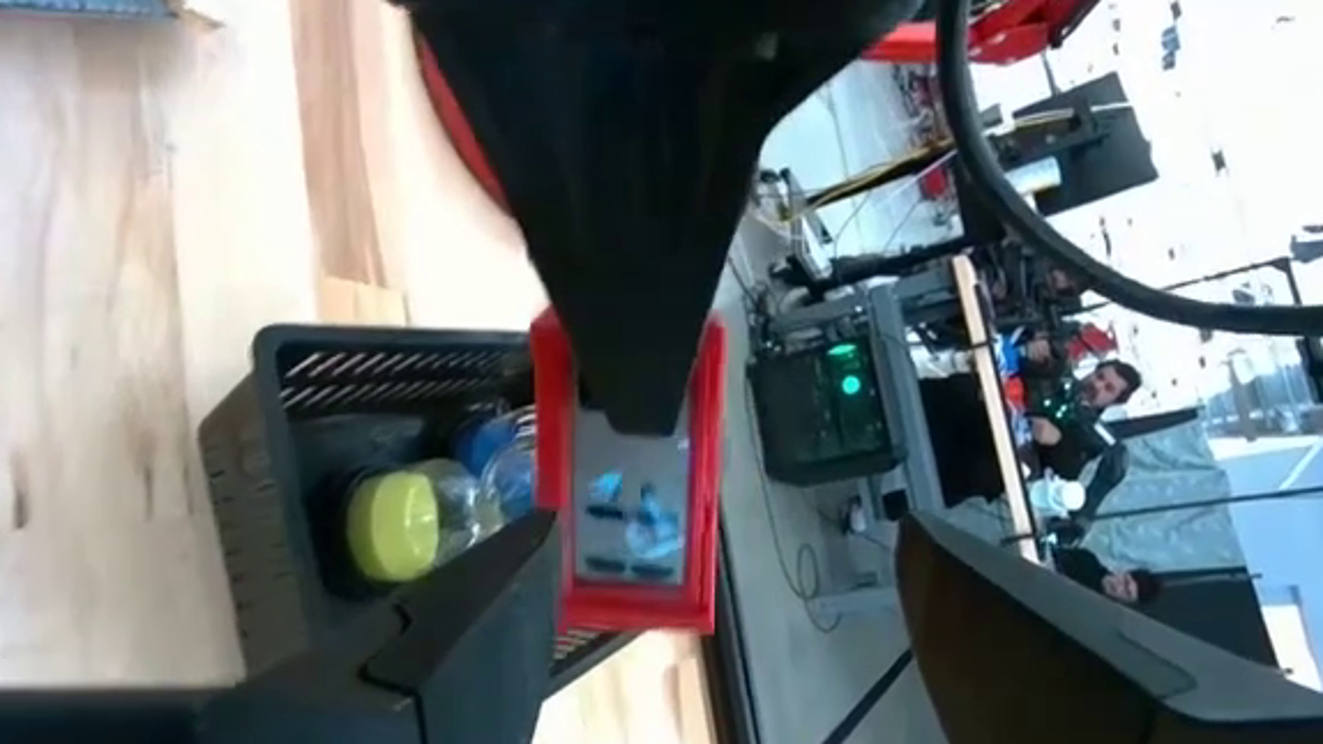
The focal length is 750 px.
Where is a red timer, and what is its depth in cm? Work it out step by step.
Position in the image: (630, 487)
Edge pixels: (538, 469), (717, 475)
Size in pixels = sqrt((717 - 538)^2 + (475 - 469)^2) = 179 px
Physical size ≈ 3.3 cm
Depth = focal length * physical size / size in pixels = 750 * 3.3 / 179 = 13.8 cm
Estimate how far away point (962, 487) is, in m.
2.992
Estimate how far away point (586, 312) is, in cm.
11.3
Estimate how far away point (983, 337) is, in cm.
286.9
